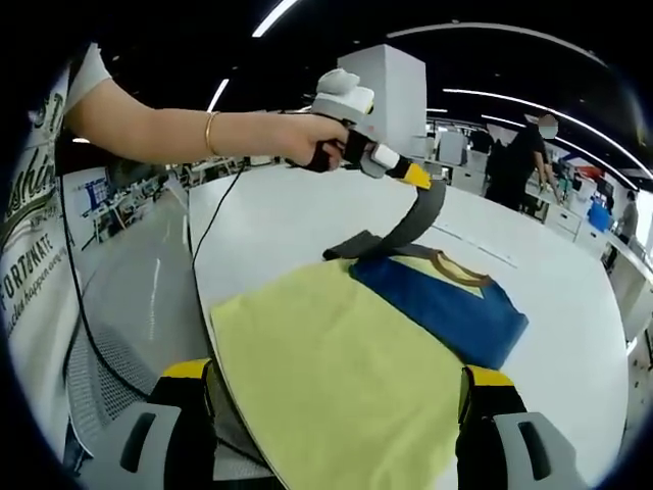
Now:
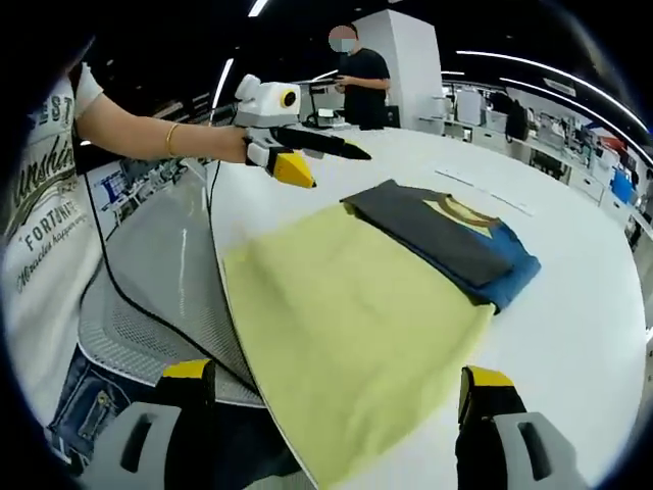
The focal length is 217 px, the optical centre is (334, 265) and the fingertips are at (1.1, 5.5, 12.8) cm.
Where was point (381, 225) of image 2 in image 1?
[373, 285]
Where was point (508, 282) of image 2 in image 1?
[498, 343]
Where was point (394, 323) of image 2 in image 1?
[395, 391]
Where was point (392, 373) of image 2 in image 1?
[398, 438]
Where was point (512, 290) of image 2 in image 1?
[502, 351]
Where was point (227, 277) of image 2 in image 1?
[216, 332]
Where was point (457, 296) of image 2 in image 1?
[452, 361]
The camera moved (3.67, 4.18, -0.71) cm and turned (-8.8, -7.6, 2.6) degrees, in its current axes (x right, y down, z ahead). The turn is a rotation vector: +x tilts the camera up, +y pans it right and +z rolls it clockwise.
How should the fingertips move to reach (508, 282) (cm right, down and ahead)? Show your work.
Same point in image 1: (498, 343)
Lens distortion: too large to triangulate
Estimated depth ≈ 20.7 cm
Right of the camera ≈ 21.8 cm
Down from the camera ≈ 2.1 cm
Offset = (right, down, depth) − fingertips = (21.8, 2.1, 20.7) − (1.1, 5.5, 12.8) = (20.7, -3.4, 7.9) cm
Would the fingertips close on that exact spot? no
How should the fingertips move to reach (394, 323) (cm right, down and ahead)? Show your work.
Same point in image 1: (395, 391)
Lens distortion: too large to triangulate
Estimated depth ≈ 21.3 cm
Right of the camera ≈ 6.2 cm
Down from the camera ≈ 6.0 cm
Offset = (right, down, depth) − fingertips = (6.2, 6.0, 21.3) − (1.1, 5.5, 12.8) = (5.1, 0.5, 8.5) cm
Would the fingertips close on that exact spot? no
